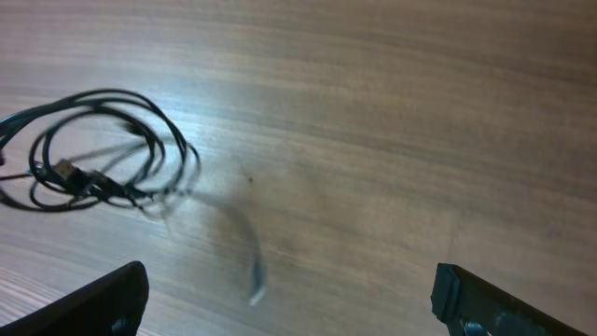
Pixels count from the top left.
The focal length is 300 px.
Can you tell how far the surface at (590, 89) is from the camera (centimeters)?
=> 31.7 centimeters
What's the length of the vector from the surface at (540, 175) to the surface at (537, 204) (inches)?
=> 1.2 inches
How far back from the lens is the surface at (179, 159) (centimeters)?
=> 40.0 centimeters
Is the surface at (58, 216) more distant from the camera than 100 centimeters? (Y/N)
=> N
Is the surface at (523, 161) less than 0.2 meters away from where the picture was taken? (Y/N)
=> N
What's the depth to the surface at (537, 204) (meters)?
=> 0.309 meters
